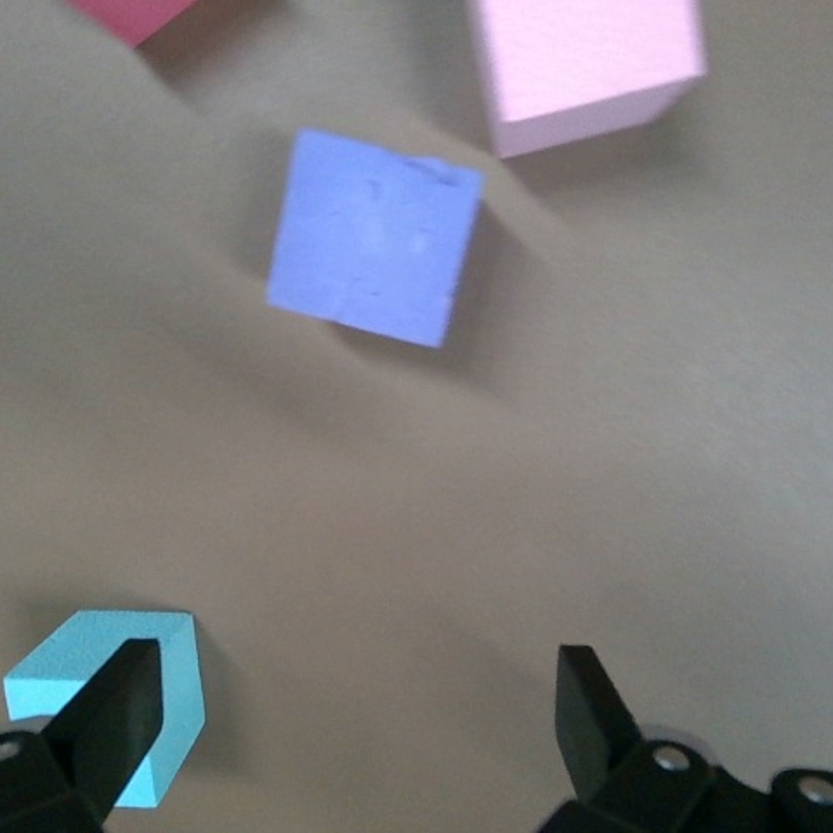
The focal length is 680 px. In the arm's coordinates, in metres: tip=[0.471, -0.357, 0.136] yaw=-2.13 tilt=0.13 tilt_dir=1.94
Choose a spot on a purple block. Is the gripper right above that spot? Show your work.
Purple block: pixel (375, 236)
Spot straight below the gripper: (405, 500)
Gap right in the image ≈ -0.003 m
Gap up in the image ≈ 0.112 m
Image right, in the arm's axes = (cos(yaw), sin(yaw)) = (cos(-2.13), sin(-2.13)) = (-0.531, -0.848)
Image up, in the arm's axes = (-sin(yaw), cos(yaw)) = (0.848, -0.531)
Move = gap right × image right + gap up × image up = -0.003 × (-0.531, -0.848) + 0.112 × (0.848, -0.531) = (0.097, -0.057) m
Target = tip + move = (0.471, -0.357) + (0.097, -0.057) = (0.568, -0.414) m
Length of the move = √(0.097² + (-0.057)²) = 0.113 m
Lined up (within 0.02 m)? 0.113 ≥ 0.02, so no
